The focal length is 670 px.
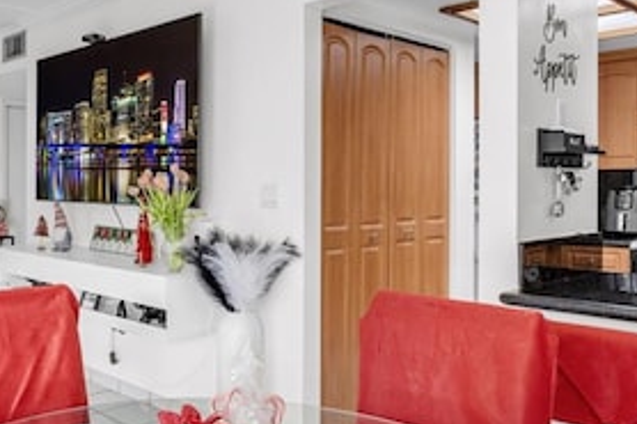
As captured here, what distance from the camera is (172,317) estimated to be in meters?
3.30

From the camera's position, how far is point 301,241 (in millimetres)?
3175

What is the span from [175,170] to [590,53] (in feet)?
6.53

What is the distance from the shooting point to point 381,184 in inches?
152

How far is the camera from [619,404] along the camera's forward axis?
1941 millimetres

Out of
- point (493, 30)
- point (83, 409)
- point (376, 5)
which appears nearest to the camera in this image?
point (83, 409)

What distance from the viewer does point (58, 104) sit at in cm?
428

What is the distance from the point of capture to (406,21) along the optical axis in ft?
12.9

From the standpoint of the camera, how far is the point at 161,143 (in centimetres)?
363

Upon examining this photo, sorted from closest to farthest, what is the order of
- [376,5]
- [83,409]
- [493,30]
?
[83,409] < [493,30] < [376,5]

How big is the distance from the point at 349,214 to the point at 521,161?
3.87 feet

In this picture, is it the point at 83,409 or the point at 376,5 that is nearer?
the point at 83,409

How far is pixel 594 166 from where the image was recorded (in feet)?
10.5

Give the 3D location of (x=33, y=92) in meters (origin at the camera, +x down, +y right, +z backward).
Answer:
(-0.88, -2.10, -4.60)

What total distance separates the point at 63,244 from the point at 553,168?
296 centimetres

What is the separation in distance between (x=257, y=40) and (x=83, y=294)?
184cm

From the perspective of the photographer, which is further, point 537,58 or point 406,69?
point 406,69

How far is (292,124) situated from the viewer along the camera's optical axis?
317cm

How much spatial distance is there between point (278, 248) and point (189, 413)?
1862mm

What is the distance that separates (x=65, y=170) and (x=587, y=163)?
3036 millimetres

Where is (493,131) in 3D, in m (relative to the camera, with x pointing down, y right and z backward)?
(-0.29, 0.59, -2.58)

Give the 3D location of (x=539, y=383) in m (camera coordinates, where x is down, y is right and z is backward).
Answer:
(0.41, 0.51, -1.80)
